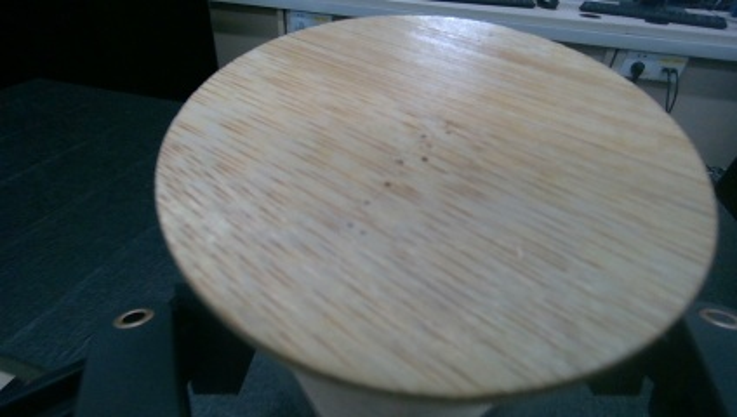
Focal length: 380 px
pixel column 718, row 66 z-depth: 134 cm
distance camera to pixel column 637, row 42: 137 cm
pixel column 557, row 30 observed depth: 146 cm
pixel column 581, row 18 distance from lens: 149 cm
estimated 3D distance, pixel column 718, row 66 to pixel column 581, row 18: 50 cm
